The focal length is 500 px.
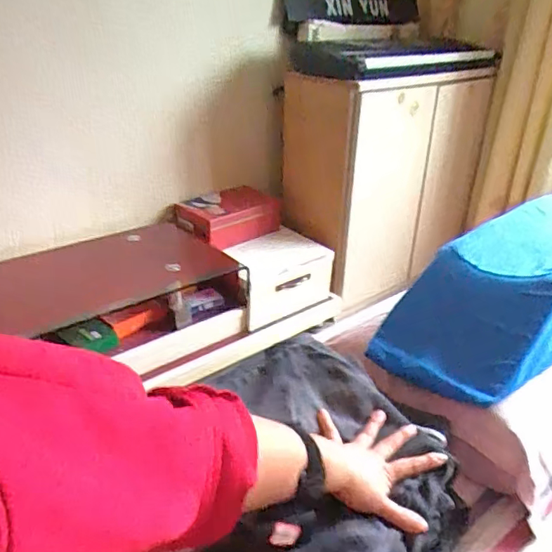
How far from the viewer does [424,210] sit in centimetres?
201.3

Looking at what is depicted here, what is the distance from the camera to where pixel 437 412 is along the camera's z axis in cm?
66.1

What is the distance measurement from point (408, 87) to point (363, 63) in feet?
0.568

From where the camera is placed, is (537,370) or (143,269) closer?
(537,370)

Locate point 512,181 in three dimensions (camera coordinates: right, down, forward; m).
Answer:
(0.953, -0.380, 2.030)

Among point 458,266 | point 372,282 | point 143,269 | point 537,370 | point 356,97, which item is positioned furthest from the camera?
point 372,282

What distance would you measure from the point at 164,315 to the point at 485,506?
1070mm

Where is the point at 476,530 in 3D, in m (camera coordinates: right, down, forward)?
(0.235, 0.298, 0.591)

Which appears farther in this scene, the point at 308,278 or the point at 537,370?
the point at 308,278

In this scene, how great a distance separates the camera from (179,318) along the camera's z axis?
1510 millimetres

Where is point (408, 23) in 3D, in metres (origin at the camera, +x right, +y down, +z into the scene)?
(0.509, -0.970, 1.936)

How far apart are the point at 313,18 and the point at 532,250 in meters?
1.268

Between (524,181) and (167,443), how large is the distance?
81.10 inches

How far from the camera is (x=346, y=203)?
1.743 metres

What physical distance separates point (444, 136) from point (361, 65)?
516 mm

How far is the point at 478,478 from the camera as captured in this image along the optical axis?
2.068ft

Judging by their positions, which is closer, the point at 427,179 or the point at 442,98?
the point at 442,98

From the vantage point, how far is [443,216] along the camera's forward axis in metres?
2.093

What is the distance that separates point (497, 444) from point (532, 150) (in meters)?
1.662

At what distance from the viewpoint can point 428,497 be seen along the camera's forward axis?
1.766 feet

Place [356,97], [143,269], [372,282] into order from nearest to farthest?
[143,269] < [356,97] < [372,282]

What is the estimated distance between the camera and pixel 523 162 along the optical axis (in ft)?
6.528

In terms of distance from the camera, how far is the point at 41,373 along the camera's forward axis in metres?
0.232
